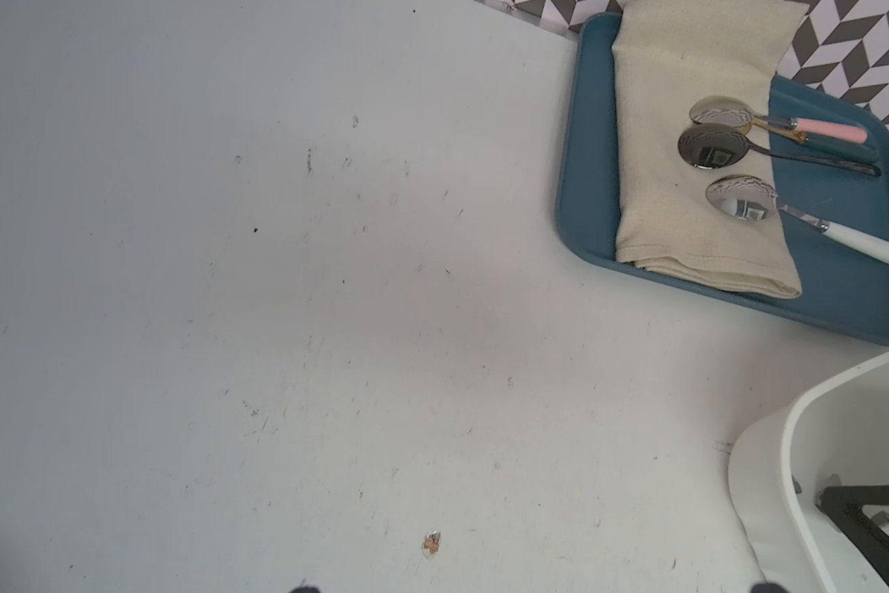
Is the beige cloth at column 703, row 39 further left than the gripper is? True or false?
false

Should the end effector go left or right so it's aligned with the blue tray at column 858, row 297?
right

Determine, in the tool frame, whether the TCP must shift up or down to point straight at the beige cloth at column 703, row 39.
up

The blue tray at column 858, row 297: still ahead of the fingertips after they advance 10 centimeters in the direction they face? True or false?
true

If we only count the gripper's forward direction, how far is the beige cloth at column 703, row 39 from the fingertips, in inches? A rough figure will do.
15

